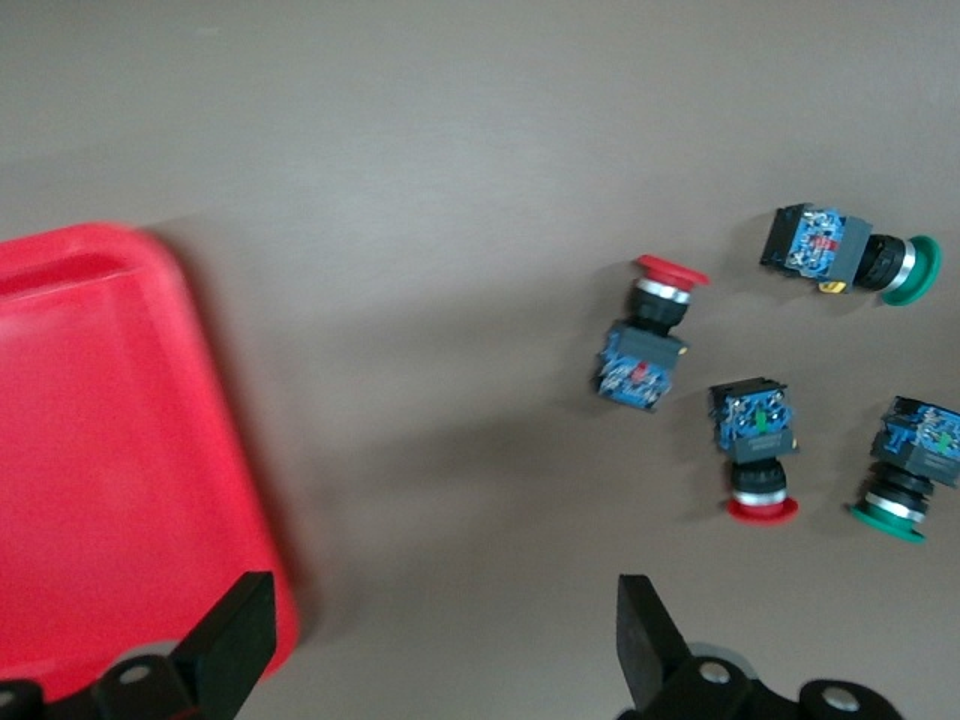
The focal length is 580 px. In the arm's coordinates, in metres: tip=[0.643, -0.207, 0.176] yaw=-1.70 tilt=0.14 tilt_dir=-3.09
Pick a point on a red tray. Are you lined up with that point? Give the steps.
Red tray: at (107, 450)
Going straight down, the gripper lands at: (458, 406)
Gap right in the picture: about -0.202 m
Gap up in the picture: about -0.019 m
Picture right, in the arm's axes = (cos(yaw), sin(yaw)) = (cos(-1.70), sin(-1.70)) = (-0.129, -0.992)
Picture up, in the arm's axes = (-sin(yaw), cos(yaw)) = (0.992, -0.129)
Move = gap right * picture right + gap up * picture up = -0.202 * (-0.129, -0.992) + (-0.019) * (0.992, -0.129) = (0.007, 0.203) m
New position = tip + move = (0.643, -0.207) + (0.007, 0.203) = (0.650, -0.004) m
Distance to move = sqrt(0.007^2 + 0.203^2) = 0.203 m
Lined up (within 0.02 m)? 0.203 >= 0.02, so no
